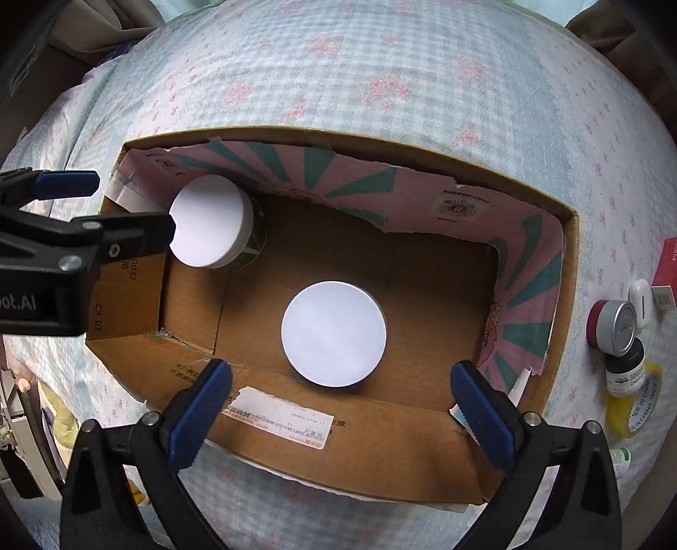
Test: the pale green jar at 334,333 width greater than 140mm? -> No.
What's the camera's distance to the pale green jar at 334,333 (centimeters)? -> About 16.1cm.
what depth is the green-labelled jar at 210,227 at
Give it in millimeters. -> About 162mm.
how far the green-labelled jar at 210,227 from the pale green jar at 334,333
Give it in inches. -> About 4.4in.
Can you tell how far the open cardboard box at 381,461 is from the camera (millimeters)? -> About 124mm.
